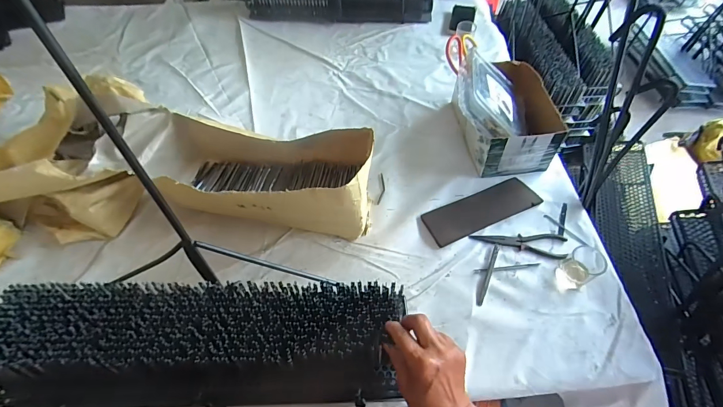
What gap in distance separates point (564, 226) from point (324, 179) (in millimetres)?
521

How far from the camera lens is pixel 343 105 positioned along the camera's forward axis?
97.7cm

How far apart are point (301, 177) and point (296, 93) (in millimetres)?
374

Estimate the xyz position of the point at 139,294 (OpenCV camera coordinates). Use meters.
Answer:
(-0.323, 0.133, 0.500)

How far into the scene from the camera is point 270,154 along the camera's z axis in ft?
2.57

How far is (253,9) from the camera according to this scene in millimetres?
1203

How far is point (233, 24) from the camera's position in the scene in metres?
1.19

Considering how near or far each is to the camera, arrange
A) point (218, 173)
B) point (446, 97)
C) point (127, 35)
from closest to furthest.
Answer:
point (218, 173) < point (446, 97) < point (127, 35)

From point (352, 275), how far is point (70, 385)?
0.46 m

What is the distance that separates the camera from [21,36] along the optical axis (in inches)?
43.13

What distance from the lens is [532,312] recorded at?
2.039 ft

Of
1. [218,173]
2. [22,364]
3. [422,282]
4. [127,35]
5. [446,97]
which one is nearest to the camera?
[22,364]

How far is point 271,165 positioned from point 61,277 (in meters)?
0.47

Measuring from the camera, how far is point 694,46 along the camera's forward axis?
1947 millimetres

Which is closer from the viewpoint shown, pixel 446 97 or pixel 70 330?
pixel 70 330

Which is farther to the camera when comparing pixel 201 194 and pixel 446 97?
pixel 446 97

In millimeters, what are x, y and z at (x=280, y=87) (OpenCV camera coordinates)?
(-236, -339, 1005)

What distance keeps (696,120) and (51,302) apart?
9.105ft

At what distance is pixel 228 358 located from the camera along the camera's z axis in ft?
1.48

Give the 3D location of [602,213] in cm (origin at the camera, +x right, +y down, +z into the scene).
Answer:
(65.5, 2.6, 93.5)

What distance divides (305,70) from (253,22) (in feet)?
1.07

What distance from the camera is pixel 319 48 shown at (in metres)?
1.12

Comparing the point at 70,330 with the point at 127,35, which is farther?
the point at 127,35
